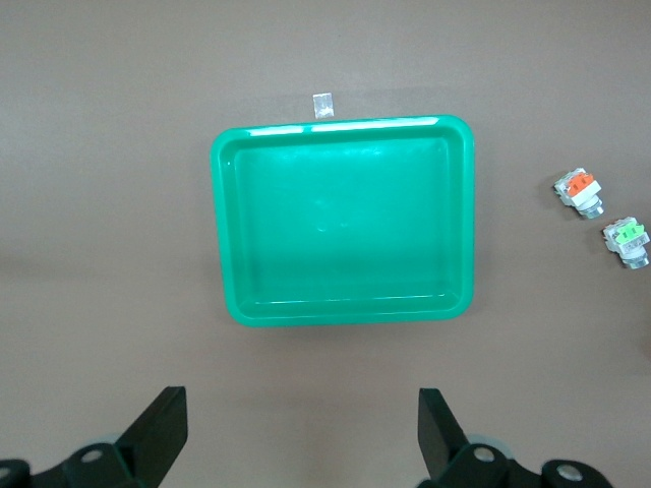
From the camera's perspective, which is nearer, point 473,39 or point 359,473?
point 473,39

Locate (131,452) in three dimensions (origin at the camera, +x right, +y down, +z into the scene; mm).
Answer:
(-57, 59, 113)

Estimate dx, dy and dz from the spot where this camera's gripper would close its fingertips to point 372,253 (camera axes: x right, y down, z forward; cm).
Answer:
(7.1, -5.5, 37.9)

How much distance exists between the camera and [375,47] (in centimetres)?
49.3

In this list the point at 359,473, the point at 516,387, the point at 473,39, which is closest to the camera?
the point at 473,39

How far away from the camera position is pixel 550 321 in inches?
21.69

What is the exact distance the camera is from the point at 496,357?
564mm

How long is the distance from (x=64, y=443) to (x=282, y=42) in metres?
0.687

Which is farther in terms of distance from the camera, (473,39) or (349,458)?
(349,458)

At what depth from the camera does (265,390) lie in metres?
0.588

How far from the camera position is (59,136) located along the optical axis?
0.529 metres

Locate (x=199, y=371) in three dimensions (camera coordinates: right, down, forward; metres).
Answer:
(-0.192, 0.184, 0.586)

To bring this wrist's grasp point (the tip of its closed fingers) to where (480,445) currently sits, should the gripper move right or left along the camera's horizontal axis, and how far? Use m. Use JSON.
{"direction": "right", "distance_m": 0.053}

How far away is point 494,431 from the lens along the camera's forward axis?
58.6cm

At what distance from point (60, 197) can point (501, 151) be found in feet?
1.978

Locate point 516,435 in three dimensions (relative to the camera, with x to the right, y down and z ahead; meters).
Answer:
(0.281, 0.281, 0.586)

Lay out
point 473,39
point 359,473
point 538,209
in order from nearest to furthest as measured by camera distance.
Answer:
point 473,39, point 538,209, point 359,473

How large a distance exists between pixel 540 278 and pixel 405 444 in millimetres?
317

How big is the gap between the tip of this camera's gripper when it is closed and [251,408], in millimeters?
478

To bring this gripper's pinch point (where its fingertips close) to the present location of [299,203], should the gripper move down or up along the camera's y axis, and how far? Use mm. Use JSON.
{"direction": "up", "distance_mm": 123}

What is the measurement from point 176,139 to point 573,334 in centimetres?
61.2

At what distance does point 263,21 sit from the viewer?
49.2cm

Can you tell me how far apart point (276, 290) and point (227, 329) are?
9.5 centimetres

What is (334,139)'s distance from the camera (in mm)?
514

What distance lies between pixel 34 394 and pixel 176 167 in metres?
0.427

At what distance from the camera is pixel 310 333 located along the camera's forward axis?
0.568 meters

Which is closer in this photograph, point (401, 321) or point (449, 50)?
point (449, 50)
